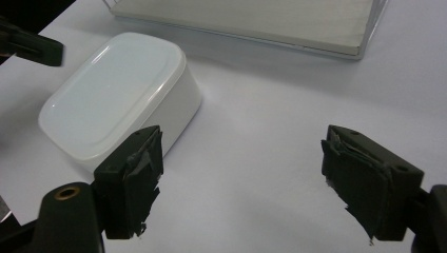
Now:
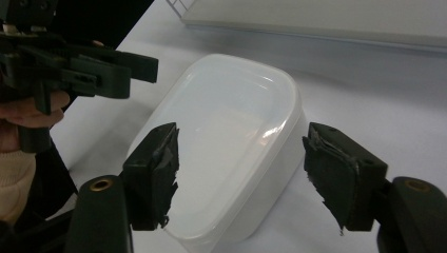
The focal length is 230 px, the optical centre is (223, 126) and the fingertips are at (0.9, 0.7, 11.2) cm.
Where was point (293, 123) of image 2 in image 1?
[178, 76]
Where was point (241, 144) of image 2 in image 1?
[140, 91]
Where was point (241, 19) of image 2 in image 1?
[162, 14]
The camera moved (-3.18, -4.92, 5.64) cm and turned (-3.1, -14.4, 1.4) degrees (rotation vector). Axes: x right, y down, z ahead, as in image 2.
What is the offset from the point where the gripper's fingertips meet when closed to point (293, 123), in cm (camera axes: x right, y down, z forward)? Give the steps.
In image 1: (178, 76)
Lens distortion: small
Corrected for the turn = (178, 76) rotated by (3.1, 14.4, -1.4) degrees = (235, 64)
Disparity in y = 64 − 123 = -59 px
Pixels from centre = 64 − 126 = -62 px
Depth = (focal length × move down − pixels from centre × move ahead) / disparity = (230 × (-4.92) − (-62) × 5.64) / (-59) = (-1131.6 − (-349.68)) / (-59) = -781.92 / (-59) = 13.3 cm
Right of the camera = (x − centre x) × depth / focal length = (293 − 223) × 13.3 / 230 = 4.0 cm
Down from the camera = (y − centre y) × depth / focal length = (123 − 126) × 13.3 / 230 = -0.2 cm
Offset = (right, down, depth) − fingertips = (4.0, -0.2, 13.3) − (0.9, 0.7, 11.2) = (3.1, -0.9, 2.1) cm
Would closing now pinch that exact spot? no
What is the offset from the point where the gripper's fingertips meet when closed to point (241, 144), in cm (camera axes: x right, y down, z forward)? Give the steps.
In image 1: (140, 91)
Lens distortion: small
Corrected for the turn = (140, 91) rotated by (3.1, 14.4, -1.4) degrees = (200, 82)
Disparity in y = 82 − 144 = -62 px
Pixels from centre = 82 − 126 = -44 px
Depth = (focal length × move down − pixels from centre × move ahead) / disparity = (230 × (-4.92) − (-44) × 5.64) / (-62) = (-1131.6 − (-248.16)) / (-62) = -883.44 / (-62) = 14.2 cm
Right of the camera = (x − centre x) × depth / focal length = (241 − 223) × 14.2 / 230 = 1.1 cm
Down from the camera = (y − centre y) × depth / focal length = (144 − 126) × 14.2 / 230 = 1.1 cm
Offset = (right, down, depth) − fingertips = (1.1, 1.1, 14.2) − (0.9, 0.7, 11.2) = (0.2, 0.4, 3.0) cm
Would closing now pinch that exact spot? no
